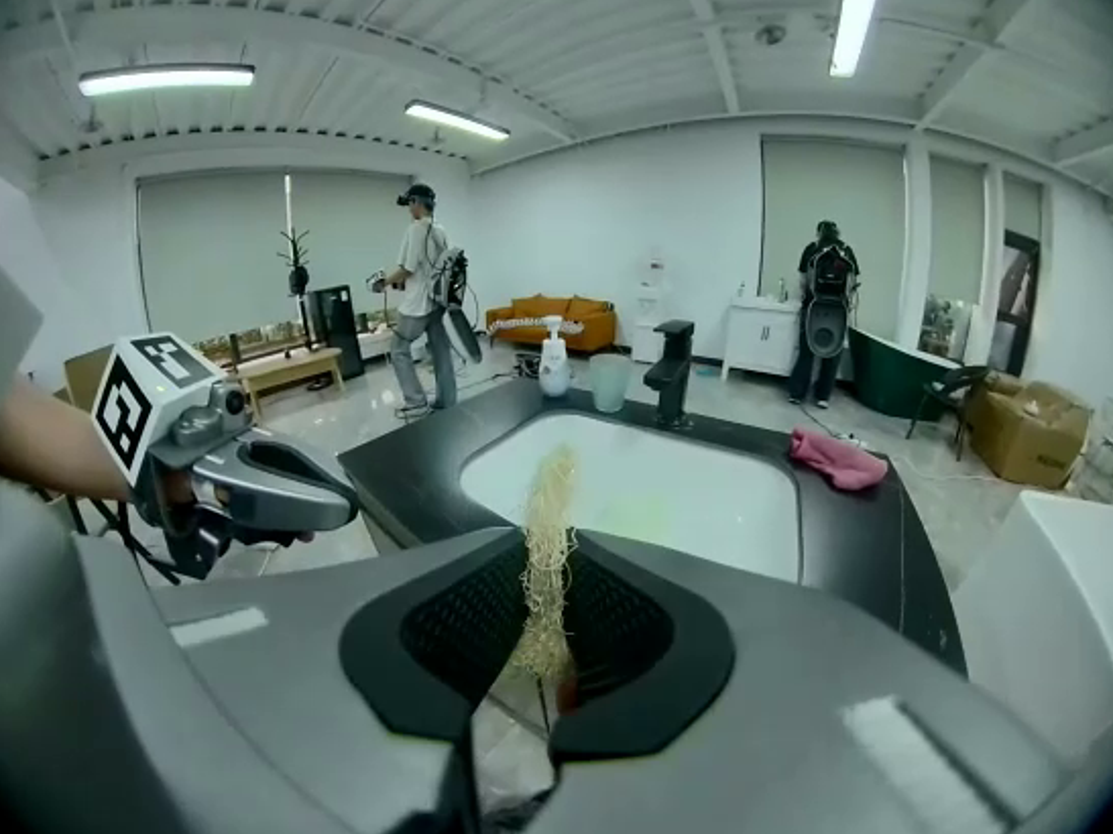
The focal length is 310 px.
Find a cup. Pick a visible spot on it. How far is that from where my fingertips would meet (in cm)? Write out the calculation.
Where the fingertips would meet: at (530, 524), depth ≈ 10.7 cm
Cup: at (611, 383), depth ≈ 57.1 cm
Ahead = object depth − fingertip depth = 57.1 − 10.7 = 46.4 cm
Right of the fingertips ≈ 12.3 cm
Down from the fingertips ≈ -4.6 cm
Distance = √(ahead² + right² + down²) = √(46.4² + 12.3² + (-4.6)²) = 48.2 cm
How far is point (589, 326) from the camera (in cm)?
353.7
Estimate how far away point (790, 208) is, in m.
2.474
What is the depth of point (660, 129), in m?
2.847
